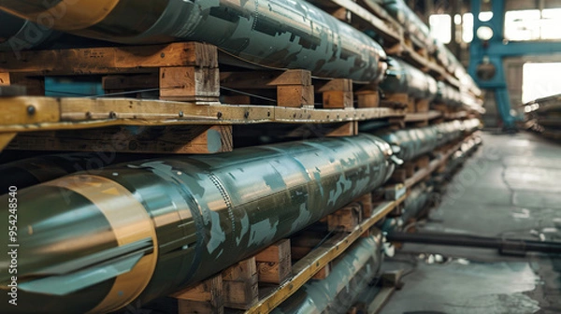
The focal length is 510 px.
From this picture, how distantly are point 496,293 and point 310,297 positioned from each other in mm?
2067

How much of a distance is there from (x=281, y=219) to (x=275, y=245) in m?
0.17

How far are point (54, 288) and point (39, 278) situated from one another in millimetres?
48

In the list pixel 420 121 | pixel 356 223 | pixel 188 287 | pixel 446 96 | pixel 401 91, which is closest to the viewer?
pixel 188 287

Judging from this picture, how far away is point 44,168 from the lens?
2.13 m

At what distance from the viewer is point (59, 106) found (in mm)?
1420

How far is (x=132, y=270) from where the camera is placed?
1565mm

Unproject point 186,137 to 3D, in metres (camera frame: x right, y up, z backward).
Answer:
(-0.39, 0.08, -2.14)

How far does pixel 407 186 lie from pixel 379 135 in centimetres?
105

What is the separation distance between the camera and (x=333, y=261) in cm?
355

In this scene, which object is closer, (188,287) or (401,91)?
(188,287)

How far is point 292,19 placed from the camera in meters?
2.64

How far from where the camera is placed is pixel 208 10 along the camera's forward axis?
201 cm

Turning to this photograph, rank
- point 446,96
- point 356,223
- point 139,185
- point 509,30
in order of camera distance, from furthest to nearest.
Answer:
1. point 509,30
2. point 446,96
3. point 356,223
4. point 139,185

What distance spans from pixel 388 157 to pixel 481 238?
1.49 metres

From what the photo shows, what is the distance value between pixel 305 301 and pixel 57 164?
4.91 feet

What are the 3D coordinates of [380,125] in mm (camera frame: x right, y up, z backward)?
(1043, 328, -5379)

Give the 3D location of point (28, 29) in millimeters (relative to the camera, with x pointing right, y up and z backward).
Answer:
(-1037, 525, -2113)

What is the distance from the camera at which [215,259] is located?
1979 mm

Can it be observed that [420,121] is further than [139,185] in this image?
Yes

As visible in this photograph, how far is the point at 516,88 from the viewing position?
2219 centimetres

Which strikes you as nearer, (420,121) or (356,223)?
(356,223)

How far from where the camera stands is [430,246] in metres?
5.62
